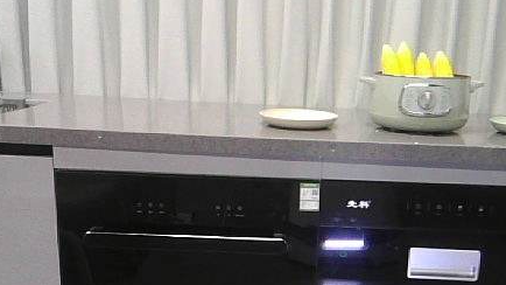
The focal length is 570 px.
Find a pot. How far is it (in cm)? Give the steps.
Location: (407, 103)
Edges: (371, 101), (469, 104)
Size in the image = √((469 − 371)² + (104 − 101)²) = 98 px
True size ≈ 23.1 cm
Distance = focal length × true size ÷ size in the image = 570 × 23.1 ÷ 98 = 134.4 cm
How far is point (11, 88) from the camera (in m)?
1.852
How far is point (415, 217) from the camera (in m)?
1.302
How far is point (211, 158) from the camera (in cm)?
126.0
